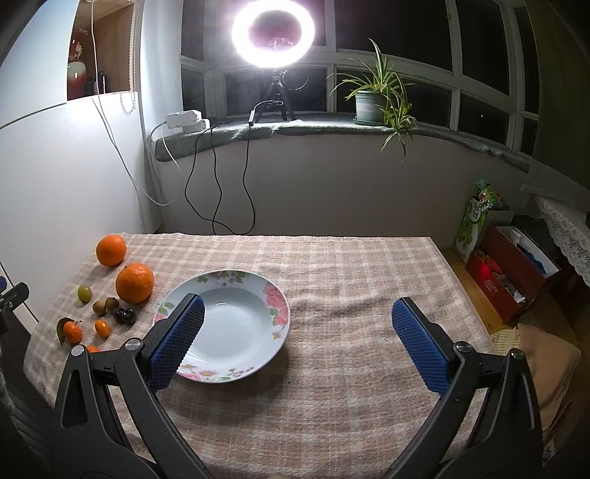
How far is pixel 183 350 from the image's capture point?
0.080m

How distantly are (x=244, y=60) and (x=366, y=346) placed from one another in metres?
1.508

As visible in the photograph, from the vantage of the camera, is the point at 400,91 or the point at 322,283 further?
the point at 400,91

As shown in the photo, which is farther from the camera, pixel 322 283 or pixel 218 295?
pixel 322 283

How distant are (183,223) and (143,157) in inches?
11.45

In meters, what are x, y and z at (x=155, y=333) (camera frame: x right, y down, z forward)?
(-0.056, 0.040, 0.071)

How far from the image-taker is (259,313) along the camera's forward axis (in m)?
0.282

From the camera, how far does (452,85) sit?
1.009 metres

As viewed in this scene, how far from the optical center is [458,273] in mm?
688

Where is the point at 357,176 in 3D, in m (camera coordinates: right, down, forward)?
(0.191, -0.175, 0.674)

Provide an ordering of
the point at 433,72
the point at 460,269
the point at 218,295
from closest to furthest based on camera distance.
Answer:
1. the point at 218,295
2. the point at 460,269
3. the point at 433,72

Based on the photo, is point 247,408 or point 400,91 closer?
point 247,408

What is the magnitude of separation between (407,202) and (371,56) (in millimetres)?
999

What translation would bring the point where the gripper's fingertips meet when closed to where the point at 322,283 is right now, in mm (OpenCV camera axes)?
(40, 43, 221)

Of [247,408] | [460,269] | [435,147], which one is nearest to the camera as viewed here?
[247,408]

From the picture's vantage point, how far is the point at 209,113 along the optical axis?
1220 millimetres

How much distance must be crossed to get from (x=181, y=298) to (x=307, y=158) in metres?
0.521

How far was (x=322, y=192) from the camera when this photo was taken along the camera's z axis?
0.705 metres

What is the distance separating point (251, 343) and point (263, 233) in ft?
1.857

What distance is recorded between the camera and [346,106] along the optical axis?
1.221 metres

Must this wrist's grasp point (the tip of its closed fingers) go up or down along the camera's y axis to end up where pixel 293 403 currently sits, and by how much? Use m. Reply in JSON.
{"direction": "down", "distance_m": 0.143}

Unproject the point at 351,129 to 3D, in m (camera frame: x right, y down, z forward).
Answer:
(0.161, -0.301, 0.601)

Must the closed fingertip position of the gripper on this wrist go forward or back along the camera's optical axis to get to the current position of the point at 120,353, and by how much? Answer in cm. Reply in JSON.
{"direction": "back", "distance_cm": 7.6}

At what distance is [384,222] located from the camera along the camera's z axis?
756 millimetres

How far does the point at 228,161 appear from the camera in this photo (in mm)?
650

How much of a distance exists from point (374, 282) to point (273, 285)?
0.537 ft

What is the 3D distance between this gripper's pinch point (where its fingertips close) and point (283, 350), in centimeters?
16.1
